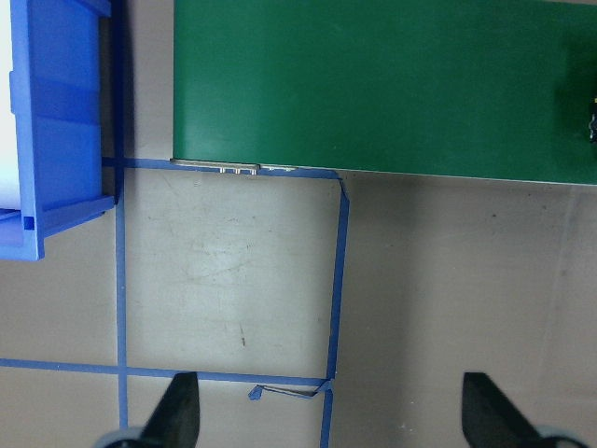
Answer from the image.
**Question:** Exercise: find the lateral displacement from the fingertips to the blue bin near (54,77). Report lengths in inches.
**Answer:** 8.5 in left

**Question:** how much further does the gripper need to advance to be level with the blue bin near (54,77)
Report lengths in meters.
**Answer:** about 0.210 m

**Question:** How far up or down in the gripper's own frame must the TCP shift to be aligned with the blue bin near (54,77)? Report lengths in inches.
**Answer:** 6.2 in up

